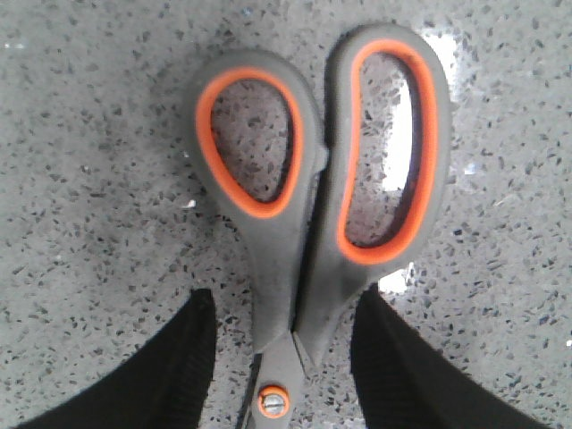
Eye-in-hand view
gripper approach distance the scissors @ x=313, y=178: 1.1 inches.
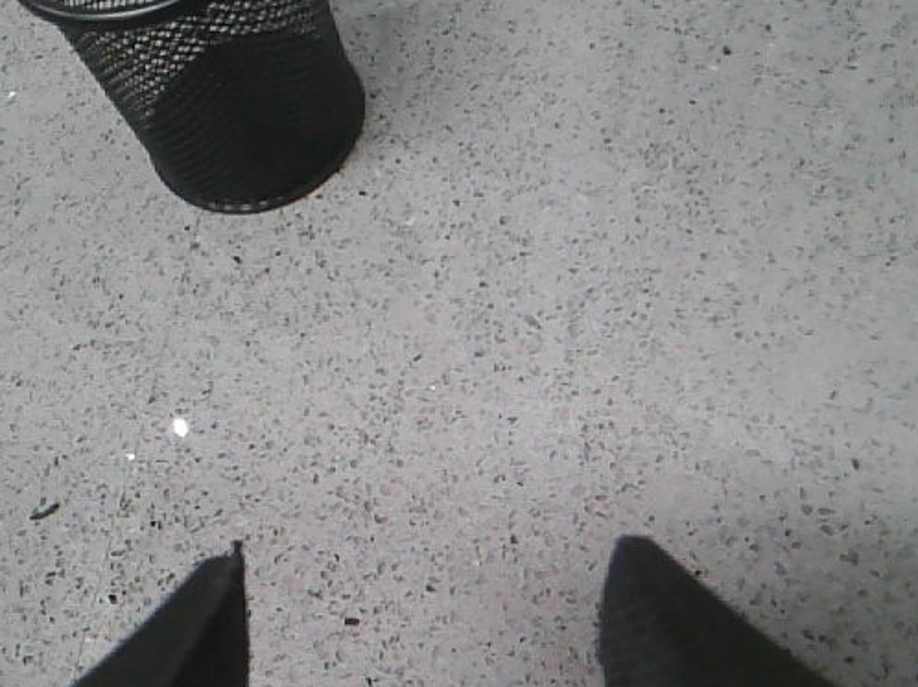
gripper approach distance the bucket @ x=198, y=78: 6.9 inches.
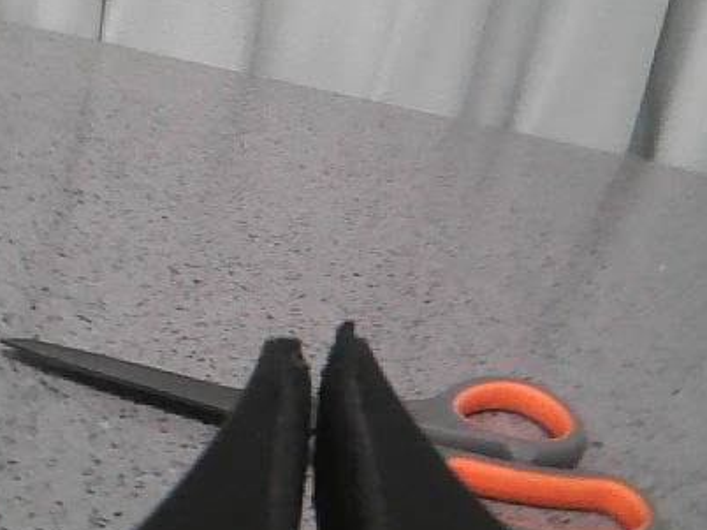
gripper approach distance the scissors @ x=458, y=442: 4.7 inches.
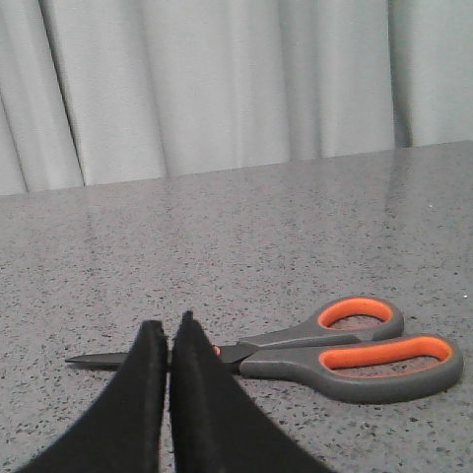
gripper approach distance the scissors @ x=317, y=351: 4.3 inches.
